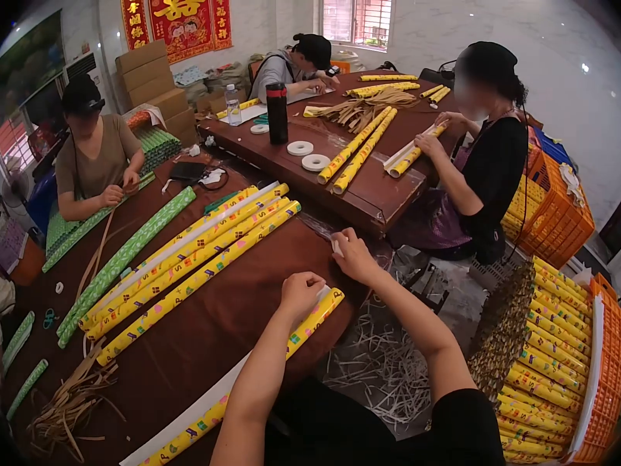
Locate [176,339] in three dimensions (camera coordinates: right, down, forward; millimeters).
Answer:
(-283, 222, 408)

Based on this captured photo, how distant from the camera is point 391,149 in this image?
775mm

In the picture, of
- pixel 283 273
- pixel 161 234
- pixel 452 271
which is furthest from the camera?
pixel 452 271

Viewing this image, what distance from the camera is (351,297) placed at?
505 mm

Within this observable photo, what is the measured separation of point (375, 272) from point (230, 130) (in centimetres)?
79.0

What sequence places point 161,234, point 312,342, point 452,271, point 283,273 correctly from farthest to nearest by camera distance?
point 452,271
point 161,234
point 283,273
point 312,342

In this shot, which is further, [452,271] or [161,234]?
[452,271]

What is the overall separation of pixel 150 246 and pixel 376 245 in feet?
2.075

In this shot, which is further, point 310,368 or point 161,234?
point 161,234

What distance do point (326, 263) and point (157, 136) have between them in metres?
1.550

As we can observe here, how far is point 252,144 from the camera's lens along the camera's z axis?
0.788 meters

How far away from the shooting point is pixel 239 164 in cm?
81.9

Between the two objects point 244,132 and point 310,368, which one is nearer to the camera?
point 310,368

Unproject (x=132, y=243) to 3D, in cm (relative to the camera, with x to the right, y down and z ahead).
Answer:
(-53.4, 3.0, 56.8)

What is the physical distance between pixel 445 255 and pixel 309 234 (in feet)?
1.948

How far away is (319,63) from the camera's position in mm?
1006

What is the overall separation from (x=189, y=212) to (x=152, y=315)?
1.156 ft

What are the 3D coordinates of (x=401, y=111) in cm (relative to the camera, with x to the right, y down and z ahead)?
(46.2, -61.7, 103.6)

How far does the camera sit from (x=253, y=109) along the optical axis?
0.984m

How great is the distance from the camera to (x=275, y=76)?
1014 mm

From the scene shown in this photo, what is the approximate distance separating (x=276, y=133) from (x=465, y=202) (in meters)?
0.611

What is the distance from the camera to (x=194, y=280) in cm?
50.3

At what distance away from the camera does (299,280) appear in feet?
1.534
